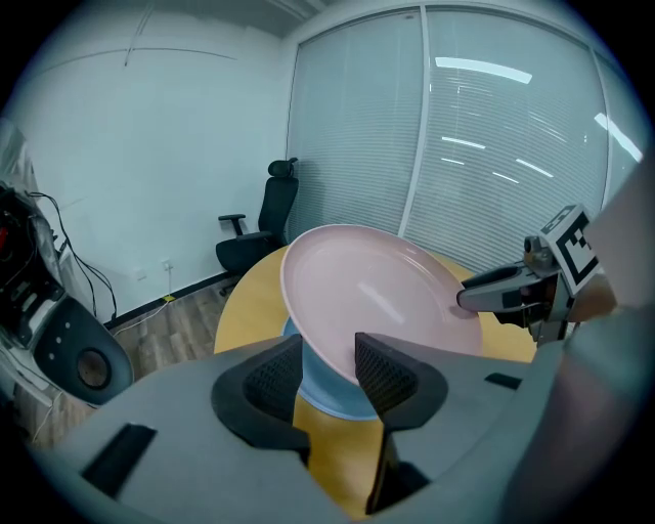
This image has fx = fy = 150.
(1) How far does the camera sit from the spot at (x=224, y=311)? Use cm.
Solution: 29.7 cm.
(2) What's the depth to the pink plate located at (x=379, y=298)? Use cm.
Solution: 16.6 cm.
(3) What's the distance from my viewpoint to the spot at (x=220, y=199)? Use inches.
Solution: 46.4 in.
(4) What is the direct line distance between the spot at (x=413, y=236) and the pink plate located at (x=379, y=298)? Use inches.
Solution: 33.1 in.
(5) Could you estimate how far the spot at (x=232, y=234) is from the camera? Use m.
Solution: 1.403 m.
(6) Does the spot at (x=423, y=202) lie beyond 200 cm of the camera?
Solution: No.
